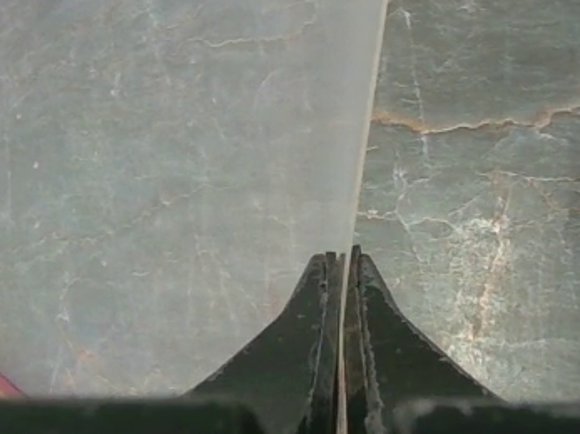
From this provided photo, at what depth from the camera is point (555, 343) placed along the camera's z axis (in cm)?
18.7

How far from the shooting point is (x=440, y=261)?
0.679 ft

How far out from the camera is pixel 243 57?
250mm

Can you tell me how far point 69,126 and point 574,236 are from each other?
221mm

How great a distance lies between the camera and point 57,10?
31.7 cm

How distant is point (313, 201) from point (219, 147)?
4.6 cm

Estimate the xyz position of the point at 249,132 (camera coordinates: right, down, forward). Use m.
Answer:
(-0.013, -0.029, 0.251)

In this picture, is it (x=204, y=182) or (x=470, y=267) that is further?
(x=204, y=182)

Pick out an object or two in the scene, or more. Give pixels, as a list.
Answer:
- clear sheet [147,35]

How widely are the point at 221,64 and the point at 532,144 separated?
0.118 meters

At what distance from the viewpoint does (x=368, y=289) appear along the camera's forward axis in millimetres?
118

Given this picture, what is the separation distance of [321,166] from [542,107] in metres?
0.075

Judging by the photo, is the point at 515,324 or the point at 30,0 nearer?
the point at 515,324

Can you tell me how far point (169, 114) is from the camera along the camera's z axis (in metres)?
0.276

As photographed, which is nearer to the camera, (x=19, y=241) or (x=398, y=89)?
(x=398, y=89)

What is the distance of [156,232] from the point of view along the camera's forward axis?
0.937 feet

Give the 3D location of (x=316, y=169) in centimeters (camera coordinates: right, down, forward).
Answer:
(0.9, -1.6, 23.4)

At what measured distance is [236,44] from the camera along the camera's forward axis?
0.252m
